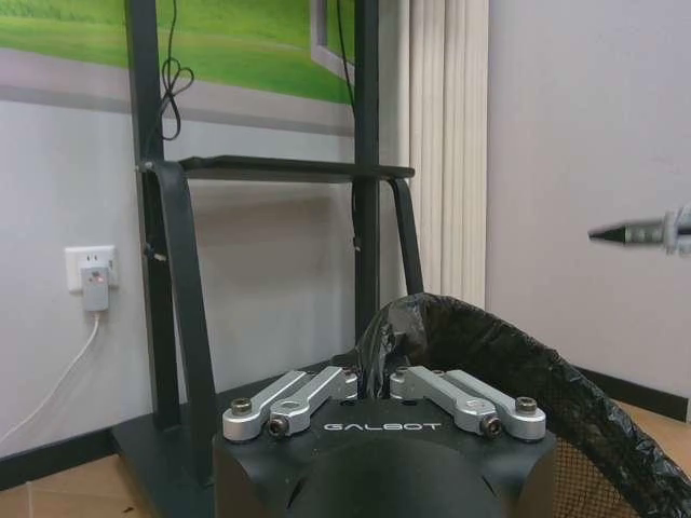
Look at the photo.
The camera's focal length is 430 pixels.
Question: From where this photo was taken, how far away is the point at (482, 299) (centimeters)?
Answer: 137.2 centimeters.

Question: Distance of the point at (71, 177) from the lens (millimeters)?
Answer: 795 millimeters.

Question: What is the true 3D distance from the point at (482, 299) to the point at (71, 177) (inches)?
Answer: 45.1 inches.

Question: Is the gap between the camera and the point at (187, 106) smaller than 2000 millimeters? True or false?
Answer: True.

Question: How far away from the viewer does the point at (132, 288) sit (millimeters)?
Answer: 881 millimeters.

